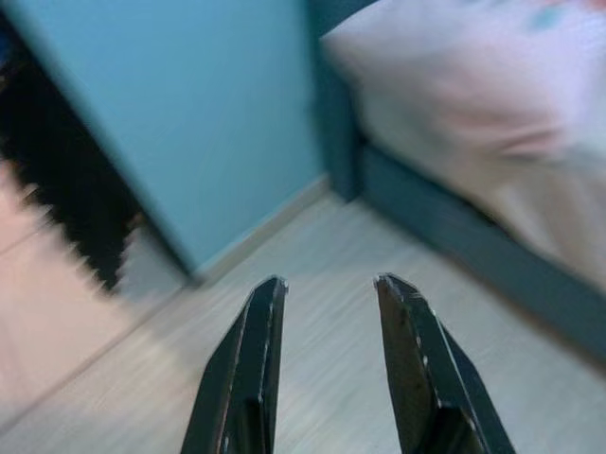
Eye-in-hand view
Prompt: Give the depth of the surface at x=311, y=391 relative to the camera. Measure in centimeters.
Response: 83.7 centimeters

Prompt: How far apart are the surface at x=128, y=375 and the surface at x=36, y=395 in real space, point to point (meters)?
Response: 0.223 meters

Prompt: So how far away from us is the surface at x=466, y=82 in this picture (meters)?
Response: 0.534 meters

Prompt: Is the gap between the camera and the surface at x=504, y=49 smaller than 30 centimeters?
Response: no

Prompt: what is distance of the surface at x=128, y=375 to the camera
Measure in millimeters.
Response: 915 millimeters

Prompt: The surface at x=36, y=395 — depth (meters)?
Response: 0.919 meters

